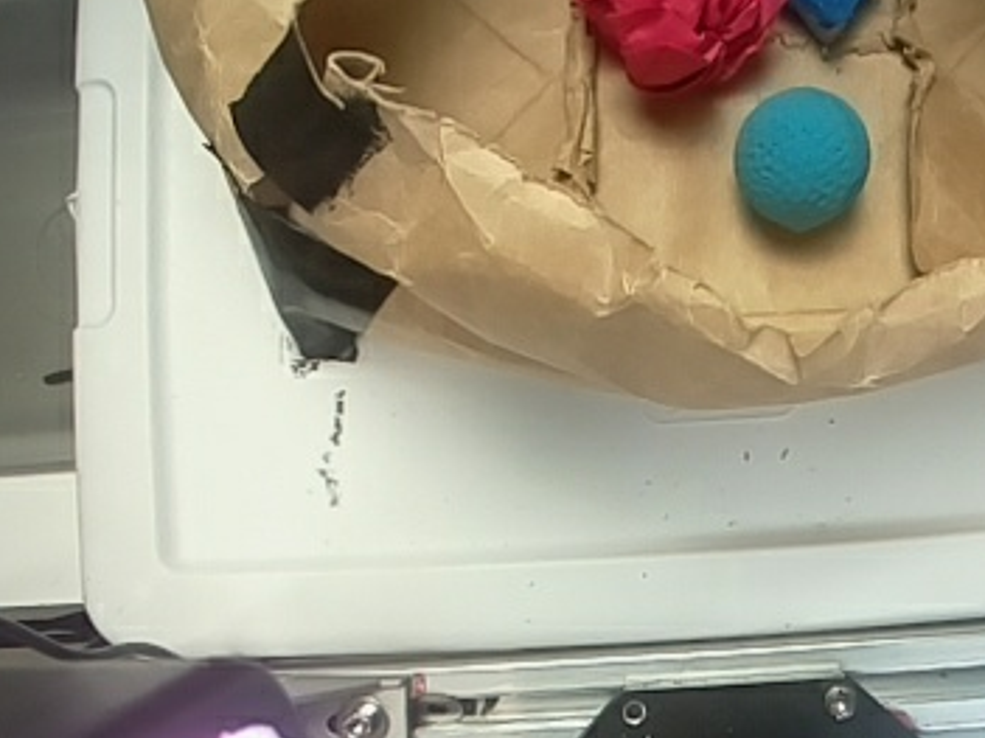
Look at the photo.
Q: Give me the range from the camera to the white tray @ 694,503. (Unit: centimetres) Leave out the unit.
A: 29.0
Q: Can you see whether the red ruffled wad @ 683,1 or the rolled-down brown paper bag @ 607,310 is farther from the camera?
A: red ruffled wad
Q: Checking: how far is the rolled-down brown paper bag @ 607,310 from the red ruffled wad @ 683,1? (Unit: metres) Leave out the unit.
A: 0.129
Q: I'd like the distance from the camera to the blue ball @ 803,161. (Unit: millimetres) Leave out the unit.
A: 268
